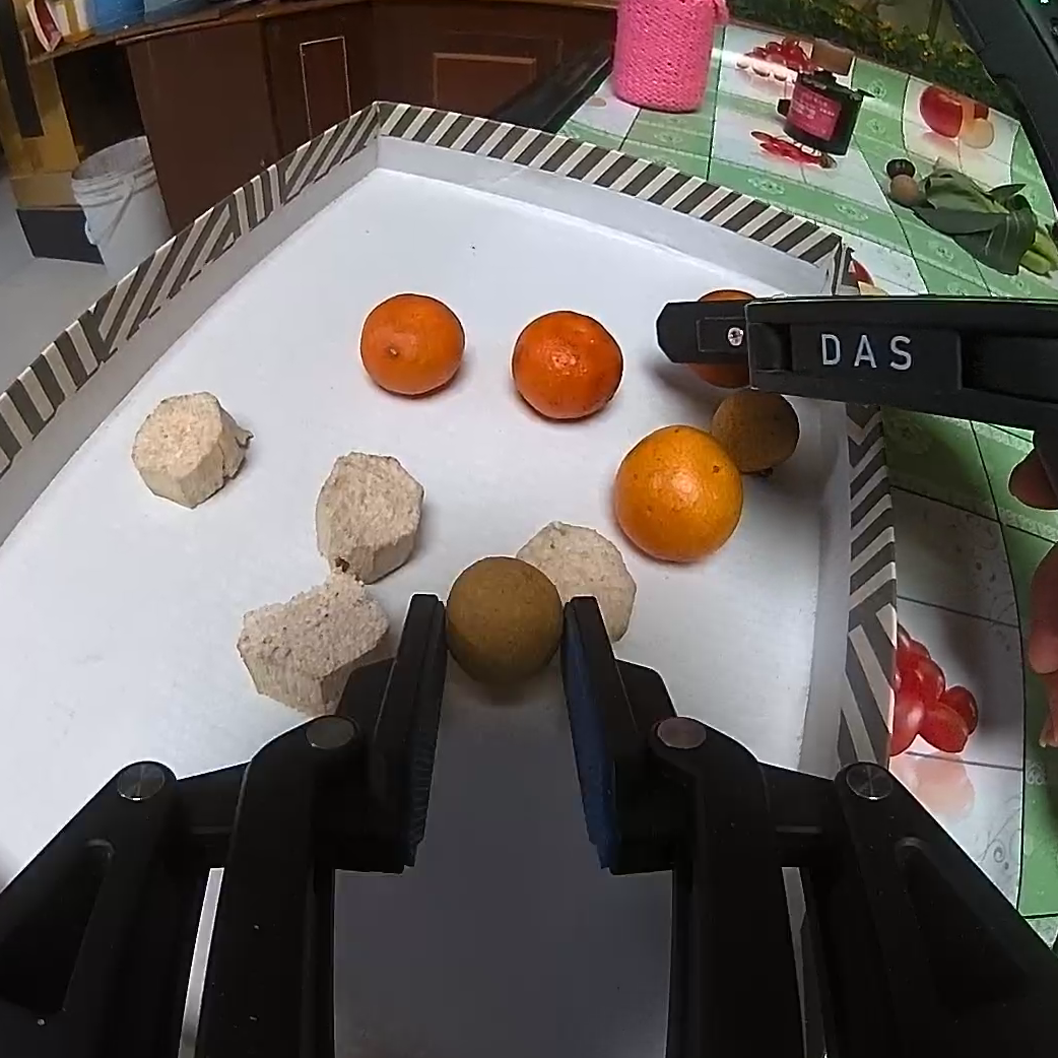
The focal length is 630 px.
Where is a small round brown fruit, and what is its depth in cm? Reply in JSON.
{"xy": [758, 431], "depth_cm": 17.1}
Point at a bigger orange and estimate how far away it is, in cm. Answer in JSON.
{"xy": [679, 489], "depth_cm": 14.6}
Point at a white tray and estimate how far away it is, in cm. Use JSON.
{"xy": [13, 655], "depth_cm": 12.1}
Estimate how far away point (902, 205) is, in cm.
35.9
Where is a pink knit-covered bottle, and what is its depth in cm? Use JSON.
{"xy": [673, 8], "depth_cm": 35.6}
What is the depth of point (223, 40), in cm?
102.6
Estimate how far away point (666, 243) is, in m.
0.260
